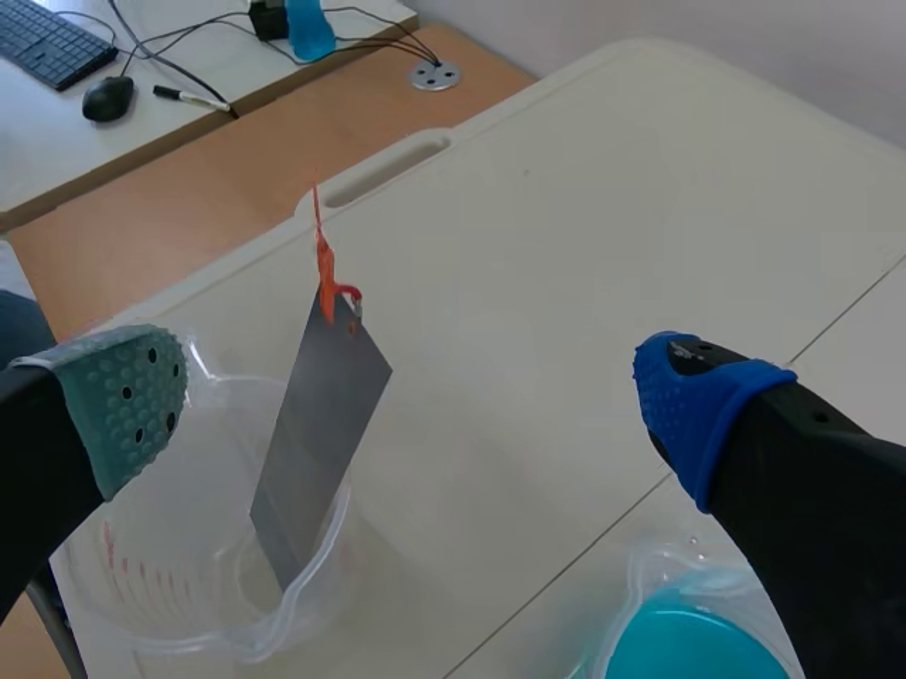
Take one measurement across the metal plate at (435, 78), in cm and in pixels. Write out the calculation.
Real span ≈ 7.3 cm
Opposite edges: (409, 76), (459, 76)
Span in the image = 459 − 409 = 50 px
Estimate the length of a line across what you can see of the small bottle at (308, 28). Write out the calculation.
Real span ≈ 6.0 cm
Opposite edges: (289, 31), (330, 26)
Span in the image = √((330 − 289)² + (31 − 26)²) = 41 px
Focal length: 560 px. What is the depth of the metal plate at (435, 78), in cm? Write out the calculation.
Depth = focal length × real span ÷ span in the image = 560 × 7.3 ÷ 50 = 81.8 cm
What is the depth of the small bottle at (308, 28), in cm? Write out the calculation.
Depth = focal length × real span ÷ span in the image = 560 × 6.0 ÷ 41 = 82.0 cm
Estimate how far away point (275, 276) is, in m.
0.337
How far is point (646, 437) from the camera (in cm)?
27.3
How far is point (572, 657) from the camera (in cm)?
22.5
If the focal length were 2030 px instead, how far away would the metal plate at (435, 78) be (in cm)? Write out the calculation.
Depth = focal length × real span ÷ span in the image = 2030 × 7.3 ÷ 50 = 296.4 cm
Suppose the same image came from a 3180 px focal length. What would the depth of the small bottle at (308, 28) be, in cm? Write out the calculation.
Depth = focal length × real span ÷ span in the image = 3180 × 6.0 ÷ 41 = 465.4 cm
